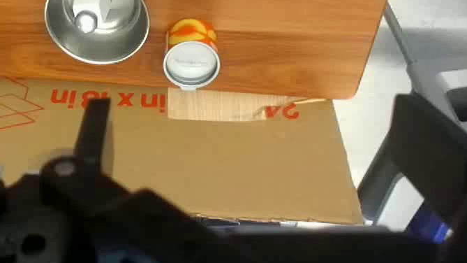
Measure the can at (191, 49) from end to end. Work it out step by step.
Physical span ≈ 8.6 cm
Endpoints: (191, 18), (191, 89)
Span in the image = 89 - 18 = 71 px
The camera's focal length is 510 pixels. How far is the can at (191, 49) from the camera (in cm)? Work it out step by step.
Distance = focal length × physical span / span in the image = 510 × 8.6 / 71 = 61.8 cm
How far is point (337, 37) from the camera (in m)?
0.627
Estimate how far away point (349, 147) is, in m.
1.609
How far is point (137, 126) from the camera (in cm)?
66.9
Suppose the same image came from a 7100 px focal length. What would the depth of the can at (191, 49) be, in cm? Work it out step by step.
Distance = focal length × physical span / span in the image = 7100 × 8.6 / 71 = 860.0 cm
